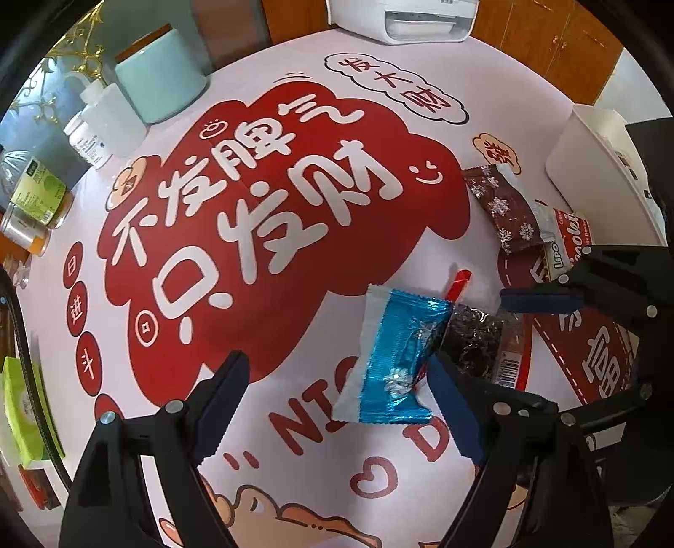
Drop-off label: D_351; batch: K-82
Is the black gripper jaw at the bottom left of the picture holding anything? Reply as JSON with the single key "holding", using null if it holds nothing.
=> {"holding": null}
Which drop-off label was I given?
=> The drop-off label is D_351.
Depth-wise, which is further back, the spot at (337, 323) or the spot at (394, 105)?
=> the spot at (394, 105)
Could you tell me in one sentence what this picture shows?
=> Black robotic gripper parts reach over a pale tabletop printed with red designs and Chinese characters, with several small packets on it and bottles and containers around the edge.
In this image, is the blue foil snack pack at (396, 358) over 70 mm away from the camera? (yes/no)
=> yes
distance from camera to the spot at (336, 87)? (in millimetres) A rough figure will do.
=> about 229 mm
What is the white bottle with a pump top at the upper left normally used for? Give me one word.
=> Dispensing
